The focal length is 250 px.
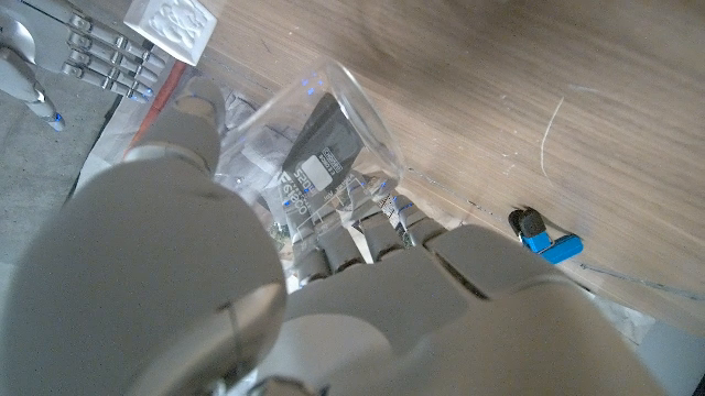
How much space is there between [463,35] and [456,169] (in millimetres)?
199

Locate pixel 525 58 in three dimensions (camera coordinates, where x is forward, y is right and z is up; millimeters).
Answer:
(104, 76, 56)

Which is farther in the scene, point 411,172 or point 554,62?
point 411,172

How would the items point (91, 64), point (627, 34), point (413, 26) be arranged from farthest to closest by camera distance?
point (91, 64)
point (413, 26)
point (627, 34)

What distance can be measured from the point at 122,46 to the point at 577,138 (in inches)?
21.82

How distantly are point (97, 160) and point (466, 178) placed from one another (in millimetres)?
1103

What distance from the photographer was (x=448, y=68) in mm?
136

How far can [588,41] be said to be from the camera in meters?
0.09

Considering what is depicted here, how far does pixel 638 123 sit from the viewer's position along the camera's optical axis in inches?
4.07

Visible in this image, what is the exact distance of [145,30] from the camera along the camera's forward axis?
229 millimetres

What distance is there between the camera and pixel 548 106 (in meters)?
0.12

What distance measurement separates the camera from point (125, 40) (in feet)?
1.22

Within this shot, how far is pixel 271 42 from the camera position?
9.50 inches

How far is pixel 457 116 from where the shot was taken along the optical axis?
0.18 m

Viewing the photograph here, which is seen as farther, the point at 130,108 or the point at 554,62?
the point at 130,108

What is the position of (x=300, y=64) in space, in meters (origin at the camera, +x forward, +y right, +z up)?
(0.253, -0.048, 0.132)

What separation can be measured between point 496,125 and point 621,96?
0.219ft
